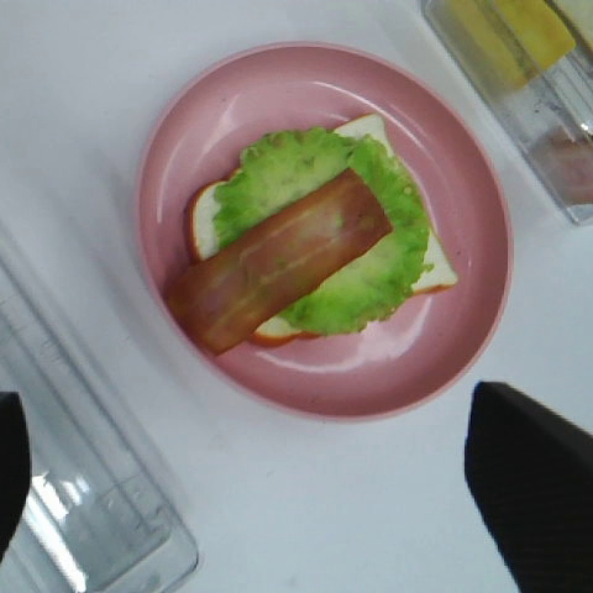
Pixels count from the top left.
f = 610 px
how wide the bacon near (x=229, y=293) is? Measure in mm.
42 millimeters

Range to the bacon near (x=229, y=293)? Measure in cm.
30 centimeters

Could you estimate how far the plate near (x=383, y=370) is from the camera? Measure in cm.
34 centimeters

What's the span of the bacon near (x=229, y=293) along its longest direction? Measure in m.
0.12 meters

